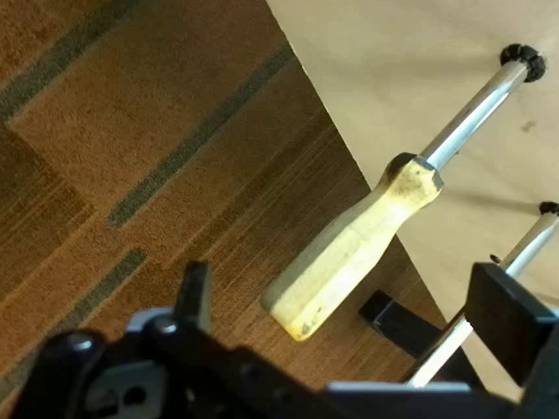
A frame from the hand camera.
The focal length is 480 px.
1. teleop here, will the wooden handle fit between the pads at 0.8 in open? Write 1 for yes and 0 for no.
0
2. How long is the wooden handle, as best you can tell?
4.8 in
3. Need depth of the black bushing at pixel (520, 53) from the camera.
11.7 in
